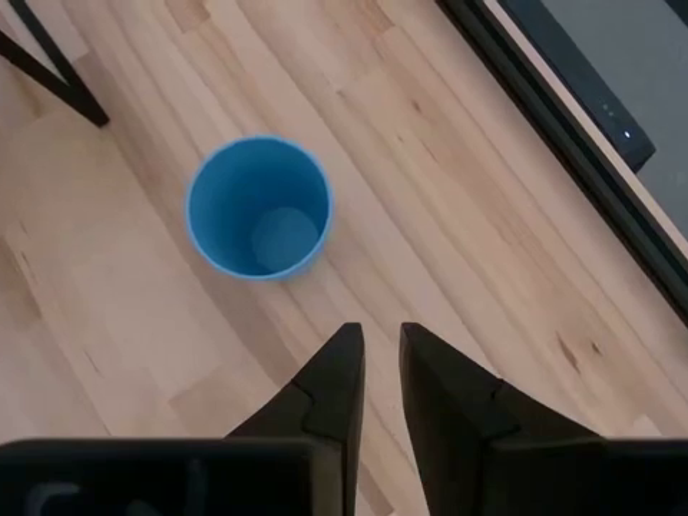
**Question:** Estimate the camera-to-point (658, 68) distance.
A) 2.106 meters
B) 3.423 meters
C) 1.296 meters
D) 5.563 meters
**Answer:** C) 1.296 meters

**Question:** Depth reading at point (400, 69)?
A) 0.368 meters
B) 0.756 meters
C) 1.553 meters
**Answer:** A) 0.368 meters

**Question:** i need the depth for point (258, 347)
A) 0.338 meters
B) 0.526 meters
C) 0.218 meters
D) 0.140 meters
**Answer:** A) 0.338 meters

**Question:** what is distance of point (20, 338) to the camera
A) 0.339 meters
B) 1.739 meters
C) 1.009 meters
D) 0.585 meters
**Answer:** A) 0.339 meters

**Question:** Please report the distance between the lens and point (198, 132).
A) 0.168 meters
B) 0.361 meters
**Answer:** B) 0.361 meters

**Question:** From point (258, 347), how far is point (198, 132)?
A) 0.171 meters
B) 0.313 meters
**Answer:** A) 0.171 meters

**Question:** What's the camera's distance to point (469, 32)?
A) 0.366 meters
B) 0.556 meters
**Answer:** A) 0.366 meters

